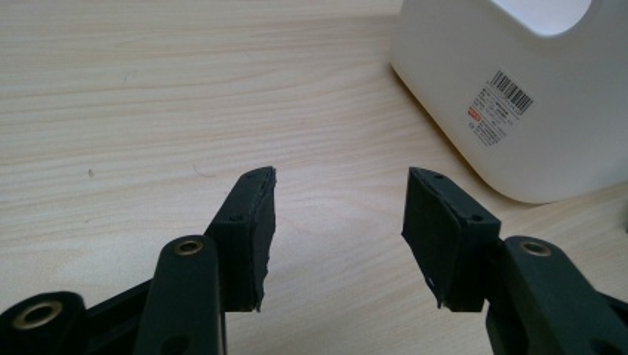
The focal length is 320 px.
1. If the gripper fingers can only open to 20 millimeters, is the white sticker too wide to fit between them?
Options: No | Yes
Yes
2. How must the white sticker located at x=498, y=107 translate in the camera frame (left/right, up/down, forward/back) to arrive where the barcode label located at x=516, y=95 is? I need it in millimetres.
right by 3 millimeters; up by 4 millimeters; back by 10 millimeters
